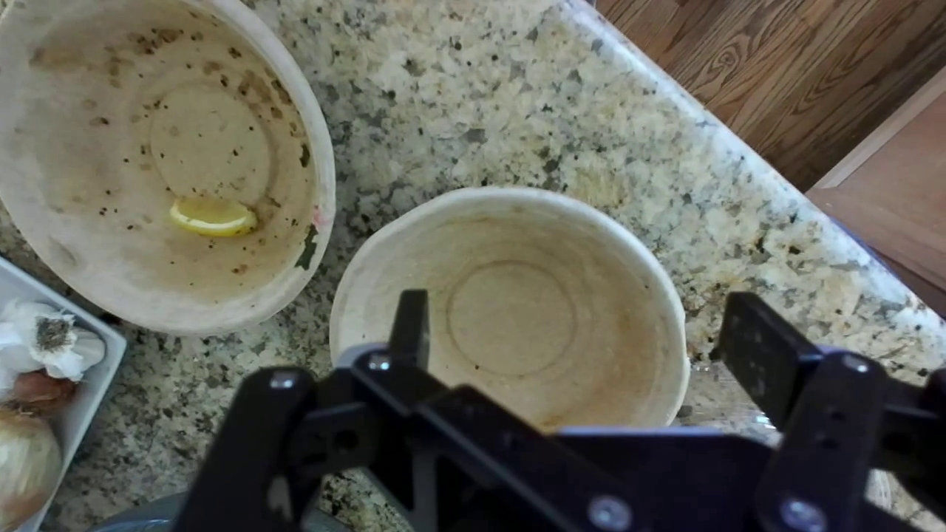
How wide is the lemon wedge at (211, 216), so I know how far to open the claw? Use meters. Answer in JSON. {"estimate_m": 0.027}
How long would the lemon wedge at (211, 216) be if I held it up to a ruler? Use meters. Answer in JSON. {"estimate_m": 0.056}
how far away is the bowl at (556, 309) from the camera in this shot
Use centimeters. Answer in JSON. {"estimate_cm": 35.9}
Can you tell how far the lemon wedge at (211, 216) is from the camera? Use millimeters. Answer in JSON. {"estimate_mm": 358}
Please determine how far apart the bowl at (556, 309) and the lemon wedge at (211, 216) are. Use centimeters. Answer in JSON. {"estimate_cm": 23.6}
